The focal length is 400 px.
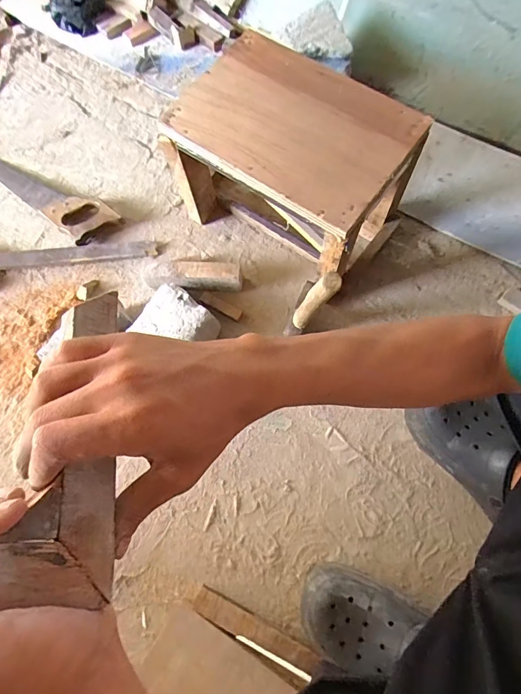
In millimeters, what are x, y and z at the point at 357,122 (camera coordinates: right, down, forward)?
(133, -310, 563)

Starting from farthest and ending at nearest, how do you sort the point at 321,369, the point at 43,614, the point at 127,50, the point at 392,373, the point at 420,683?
the point at 127,50, the point at 420,683, the point at 392,373, the point at 321,369, the point at 43,614

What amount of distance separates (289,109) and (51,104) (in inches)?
23.78

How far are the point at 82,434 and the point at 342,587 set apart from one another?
45.8 cm

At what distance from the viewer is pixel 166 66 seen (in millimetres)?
886

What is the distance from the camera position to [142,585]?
583 millimetres

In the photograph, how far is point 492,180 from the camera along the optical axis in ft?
2.601

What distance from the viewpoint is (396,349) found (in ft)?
0.998

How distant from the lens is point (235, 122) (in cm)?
56.7

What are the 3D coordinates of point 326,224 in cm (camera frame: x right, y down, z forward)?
(8.5, -15.8, 52.6)

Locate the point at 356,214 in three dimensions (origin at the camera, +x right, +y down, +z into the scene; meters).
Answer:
(0.124, -0.171, 0.523)

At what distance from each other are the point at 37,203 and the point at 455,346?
79.8 cm

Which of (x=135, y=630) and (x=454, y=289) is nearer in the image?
(x=135, y=630)

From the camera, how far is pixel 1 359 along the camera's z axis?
0.705 meters

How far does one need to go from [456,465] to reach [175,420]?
502mm

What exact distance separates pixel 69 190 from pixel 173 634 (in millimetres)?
800

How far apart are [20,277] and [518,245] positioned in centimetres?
91.7

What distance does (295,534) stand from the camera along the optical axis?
59.4 centimetres

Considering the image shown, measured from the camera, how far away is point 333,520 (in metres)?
0.599

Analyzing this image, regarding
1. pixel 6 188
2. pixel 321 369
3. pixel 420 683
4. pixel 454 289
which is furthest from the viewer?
pixel 6 188

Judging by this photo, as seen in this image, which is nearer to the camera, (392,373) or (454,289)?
(392,373)

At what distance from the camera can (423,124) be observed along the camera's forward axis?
57.9cm
